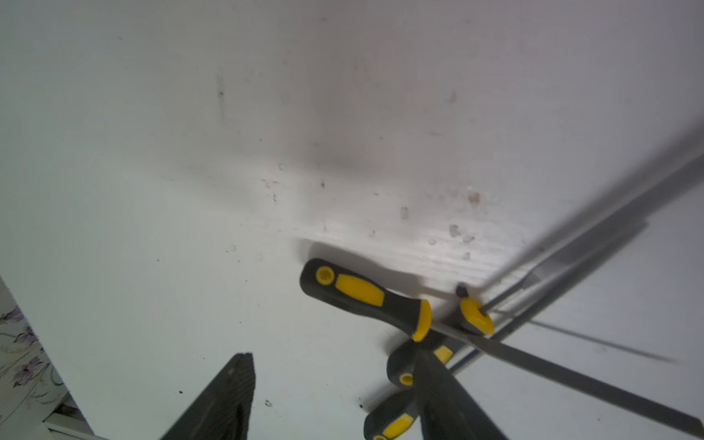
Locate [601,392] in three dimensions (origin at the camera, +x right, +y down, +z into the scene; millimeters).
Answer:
(121, 79, 140)

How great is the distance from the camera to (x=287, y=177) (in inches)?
4.58

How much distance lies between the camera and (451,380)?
7.9cm

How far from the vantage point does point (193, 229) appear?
0.137m

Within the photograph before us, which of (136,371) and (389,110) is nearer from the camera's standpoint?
(389,110)

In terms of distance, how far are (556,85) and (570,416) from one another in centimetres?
16.7

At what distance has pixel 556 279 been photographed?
121 millimetres

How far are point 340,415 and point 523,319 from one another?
0.137m

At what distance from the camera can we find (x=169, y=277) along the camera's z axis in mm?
156

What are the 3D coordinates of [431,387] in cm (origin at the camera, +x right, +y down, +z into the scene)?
(2.4, 4.8, 8.5)

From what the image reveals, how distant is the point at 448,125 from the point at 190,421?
11.2 cm

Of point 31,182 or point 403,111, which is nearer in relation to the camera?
point 403,111

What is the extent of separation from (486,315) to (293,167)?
0.355ft

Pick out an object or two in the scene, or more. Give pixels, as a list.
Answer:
- thin steel blade (580, 387)

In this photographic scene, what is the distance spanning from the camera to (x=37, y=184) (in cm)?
13.8

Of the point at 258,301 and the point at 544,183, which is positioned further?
the point at 258,301

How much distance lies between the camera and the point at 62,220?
14.8cm

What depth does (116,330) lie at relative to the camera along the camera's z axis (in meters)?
0.190
